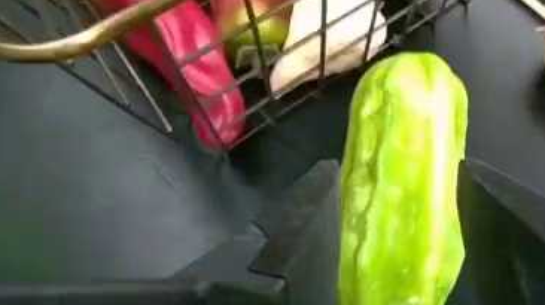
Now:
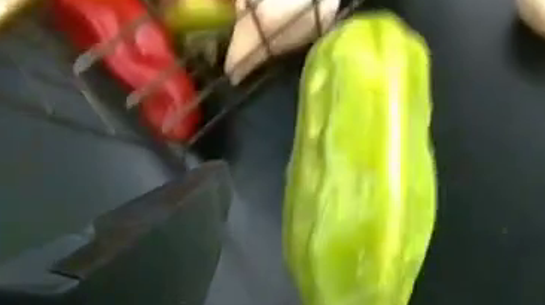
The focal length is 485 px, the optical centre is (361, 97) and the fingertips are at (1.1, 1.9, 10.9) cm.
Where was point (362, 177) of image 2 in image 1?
[410, 199]
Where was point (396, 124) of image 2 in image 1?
[442, 154]
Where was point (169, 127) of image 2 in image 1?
[217, 131]
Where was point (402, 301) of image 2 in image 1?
out of view
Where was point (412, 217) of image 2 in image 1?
[450, 242]
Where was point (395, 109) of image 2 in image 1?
[441, 140]
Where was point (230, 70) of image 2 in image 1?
[279, 85]
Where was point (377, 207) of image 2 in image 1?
[422, 229]
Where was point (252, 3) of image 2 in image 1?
[322, 28]
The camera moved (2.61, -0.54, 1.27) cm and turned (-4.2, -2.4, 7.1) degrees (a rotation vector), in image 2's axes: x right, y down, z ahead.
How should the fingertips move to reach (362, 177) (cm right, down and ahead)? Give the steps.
In image 1: (410, 199)
Lens distortion: small
Corrected for the turn = (410, 199) rotated by (4.2, 2.4, -7.1) degrees = (440, 155)
Parallax in x = 440 − 362 = 78 px
Pixels from centre = 440 − 361 = 79 px
Depth = (focal length × move right − pixels from centre × move ahead) ÷ parallax = (485 × 2.61 − 79 × 1.27) ÷ 78 = (1265.85 − 100.33) ÷ 78 = 1165.52 ÷ 78 = 14.9 cm
Right of the camera = (x − centre x) × depth ÷ focal length = (362 − 361) × 14.9 ÷ 485 = 0.0 cm
Down from the camera = (y − centre y) × depth ÷ focal length = (177 − 97) × 14.9 ÷ 485 = 2.5 cm
From the fingertips = (right, down, depth) − fingertips = (0.0, 2.5, 14.9) − (1.1, 1.9, 10.9) = (-1.1, 0.6, 4.0) cm
Between the fingers? no
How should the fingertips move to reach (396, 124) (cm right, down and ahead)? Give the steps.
In image 1: (442, 154)
Lens distortion: small
Corrected for the turn = (442, 154) rotated by (4.2, 2.4, -7.1) degrees = (467, 107)
Parallax in x = 467 − 396 = 71 px
Pixels from centre = 467 − 361 = 106 px
Depth = (focal length × move right − pixels from centre × move ahead) ÷ parallax = (485 × 2.61 − 106 × 1.27) ÷ 71 = (1265.85 − 134.62) ÷ 71 = 1131.23 ÷ 71 = 15.9 cm
Right of the camera = (x − centre x) × depth ÷ focal length = (396 − 361) × 15.9 ÷ 485 = 1.1 cm
Down from the camera = (y − centre y) × depth ÷ focal length = (124 − 97) × 15.9 ÷ 485 = 0.9 cm
From the fingertips = (right, down, depth) − fingertips = (1.1, 0.9, 15.9) − (1.1, 1.9, 10.9) = (0.0, -1.0, 5.0) cm
Between the fingers? no
